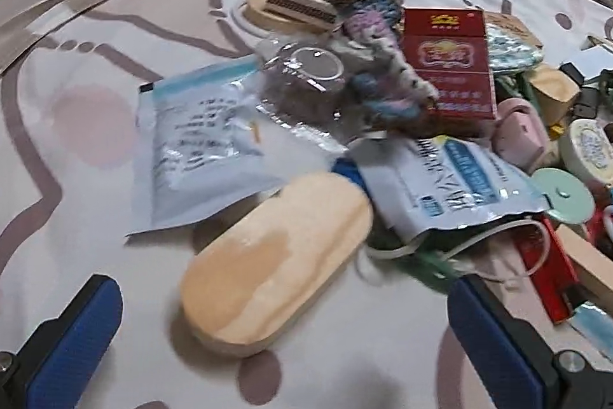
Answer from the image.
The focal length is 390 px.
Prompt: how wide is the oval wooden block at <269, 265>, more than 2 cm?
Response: yes

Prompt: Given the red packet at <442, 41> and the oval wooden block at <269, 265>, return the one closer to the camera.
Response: the oval wooden block

